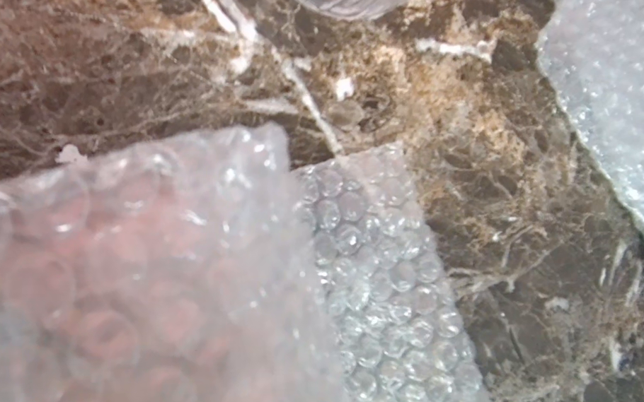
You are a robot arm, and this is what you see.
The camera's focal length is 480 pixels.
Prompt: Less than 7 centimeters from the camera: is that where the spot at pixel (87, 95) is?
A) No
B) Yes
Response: A

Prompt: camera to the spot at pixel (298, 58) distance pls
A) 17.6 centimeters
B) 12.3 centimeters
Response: A

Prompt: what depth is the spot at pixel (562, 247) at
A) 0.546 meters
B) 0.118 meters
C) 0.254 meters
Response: C

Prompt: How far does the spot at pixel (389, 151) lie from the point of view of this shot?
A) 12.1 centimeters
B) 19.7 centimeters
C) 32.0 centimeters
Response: B

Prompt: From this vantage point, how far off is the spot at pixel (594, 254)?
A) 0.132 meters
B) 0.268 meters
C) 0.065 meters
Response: B

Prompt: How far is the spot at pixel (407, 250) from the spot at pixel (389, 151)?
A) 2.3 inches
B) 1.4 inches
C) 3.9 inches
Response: B

